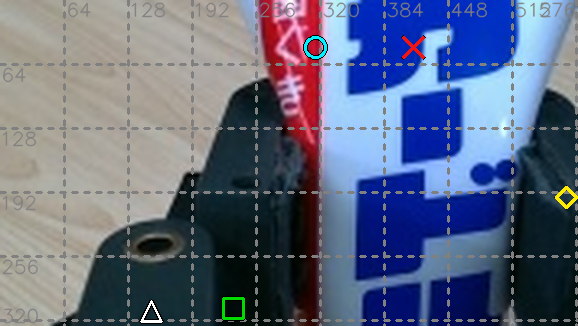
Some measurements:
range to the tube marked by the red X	7.9 cm
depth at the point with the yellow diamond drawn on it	7.5 cm
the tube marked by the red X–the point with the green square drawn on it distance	3.5 cm
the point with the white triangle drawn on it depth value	6.4 cm
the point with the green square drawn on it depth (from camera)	7.9 cm
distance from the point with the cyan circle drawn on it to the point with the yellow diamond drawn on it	3.2 cm
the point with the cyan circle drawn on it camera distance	8.0 cm
